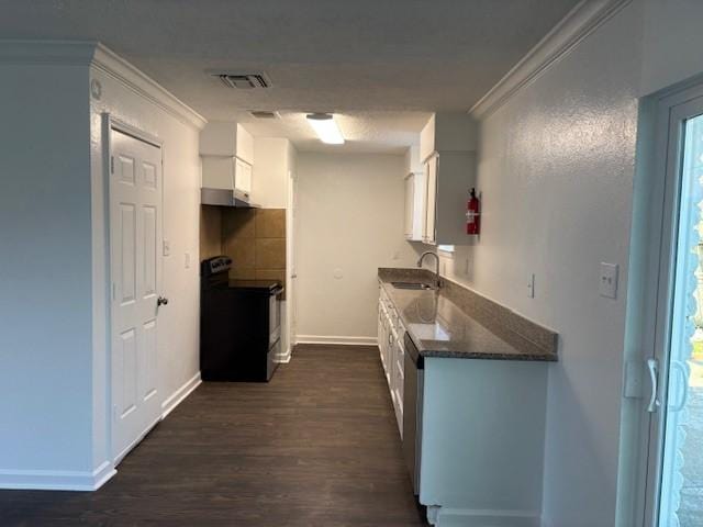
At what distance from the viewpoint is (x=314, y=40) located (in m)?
2.39

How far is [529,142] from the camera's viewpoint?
8.65 ft

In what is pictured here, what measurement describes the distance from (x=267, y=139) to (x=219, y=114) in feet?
3.59

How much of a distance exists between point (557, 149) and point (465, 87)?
103 centimetres

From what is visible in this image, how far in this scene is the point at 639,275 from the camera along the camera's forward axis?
169 centimetres

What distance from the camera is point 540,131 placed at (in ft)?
8.16

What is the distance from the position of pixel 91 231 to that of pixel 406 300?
2449 mm

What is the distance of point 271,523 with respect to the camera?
239cm

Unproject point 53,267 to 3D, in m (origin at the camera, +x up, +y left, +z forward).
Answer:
(-0.02, 1.59, 2.62)

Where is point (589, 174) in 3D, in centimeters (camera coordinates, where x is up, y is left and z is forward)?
(36, -96, 199)

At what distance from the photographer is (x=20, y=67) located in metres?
2.57

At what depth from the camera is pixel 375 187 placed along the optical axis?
20.4 ft

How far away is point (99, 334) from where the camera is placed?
2.71m

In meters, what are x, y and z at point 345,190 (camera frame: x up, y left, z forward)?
(0.92, 0.08, 6.22)

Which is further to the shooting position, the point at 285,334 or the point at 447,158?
the point at 285,334

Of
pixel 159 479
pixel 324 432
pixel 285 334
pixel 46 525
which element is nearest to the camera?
pixel 46 525

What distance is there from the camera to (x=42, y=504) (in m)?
2.51

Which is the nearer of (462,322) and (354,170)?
(462,322)

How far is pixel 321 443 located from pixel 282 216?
2.64 meters

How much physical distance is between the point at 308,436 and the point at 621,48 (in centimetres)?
287

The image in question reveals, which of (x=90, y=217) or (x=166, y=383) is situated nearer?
(x=90, y=217)

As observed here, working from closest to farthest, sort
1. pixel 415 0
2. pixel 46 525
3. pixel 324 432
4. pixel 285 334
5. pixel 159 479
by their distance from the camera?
pixel 415 0
pixel 46 525
pixel 159 479
pixel 324 432
pixel 285 334

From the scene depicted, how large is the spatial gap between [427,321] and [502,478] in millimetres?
1054
